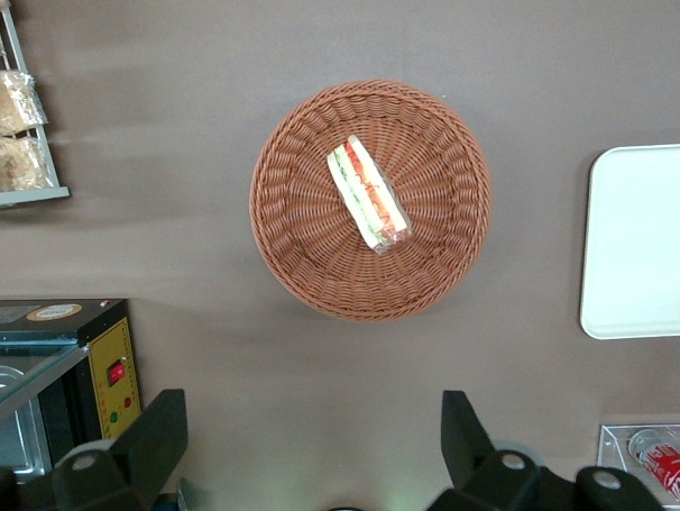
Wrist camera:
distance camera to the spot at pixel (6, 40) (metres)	0.544
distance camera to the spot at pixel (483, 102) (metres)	0.550
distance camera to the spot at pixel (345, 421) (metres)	0.659
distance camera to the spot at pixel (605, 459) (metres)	0.656
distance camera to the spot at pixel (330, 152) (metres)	0.557
